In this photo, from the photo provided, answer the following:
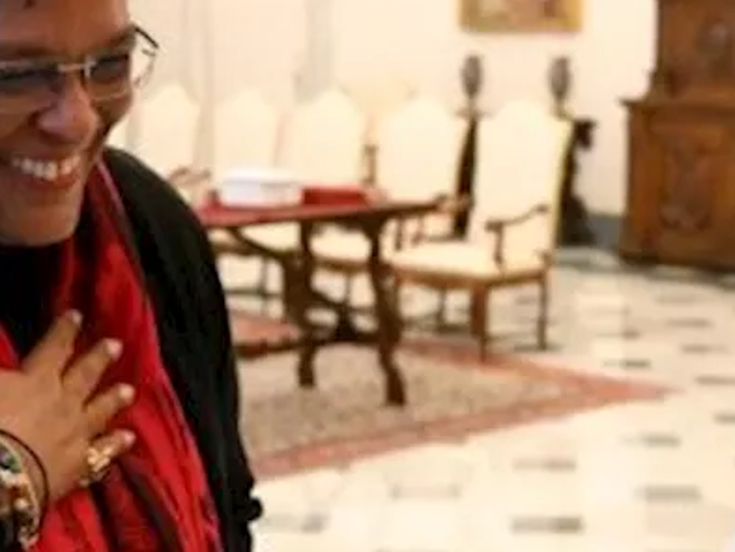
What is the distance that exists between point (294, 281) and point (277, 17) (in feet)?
20.9

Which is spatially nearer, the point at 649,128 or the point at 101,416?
the point at 101,416

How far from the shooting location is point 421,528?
5.34m

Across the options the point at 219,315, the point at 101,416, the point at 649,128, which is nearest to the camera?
the point at 101,416

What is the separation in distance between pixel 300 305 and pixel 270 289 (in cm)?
274

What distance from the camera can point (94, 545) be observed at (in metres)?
1.43

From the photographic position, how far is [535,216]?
800 centimetres

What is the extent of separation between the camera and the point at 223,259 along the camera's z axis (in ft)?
32.9

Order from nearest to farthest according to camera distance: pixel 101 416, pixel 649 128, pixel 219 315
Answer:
pixel 101 416 → pixel 219 315 → pixel 649 128

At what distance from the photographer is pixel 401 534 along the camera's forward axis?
5285mm

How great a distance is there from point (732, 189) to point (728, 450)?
3.76 m

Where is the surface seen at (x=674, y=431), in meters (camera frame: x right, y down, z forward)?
(1.12, 0.57, 6.51)

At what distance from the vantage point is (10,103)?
1.36 m

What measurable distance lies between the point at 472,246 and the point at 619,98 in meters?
2.84

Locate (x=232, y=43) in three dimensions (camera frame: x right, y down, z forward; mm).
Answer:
(-986, -1718, 13686)

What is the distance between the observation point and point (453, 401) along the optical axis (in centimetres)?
701

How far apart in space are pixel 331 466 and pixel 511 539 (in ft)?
3.33

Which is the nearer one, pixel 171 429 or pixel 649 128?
pixel 171 429

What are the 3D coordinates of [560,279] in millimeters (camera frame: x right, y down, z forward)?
(1106, 21, 10331)

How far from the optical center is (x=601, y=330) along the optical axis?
28.3 feet

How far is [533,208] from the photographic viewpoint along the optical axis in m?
8.05

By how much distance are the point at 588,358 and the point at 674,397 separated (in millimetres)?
863
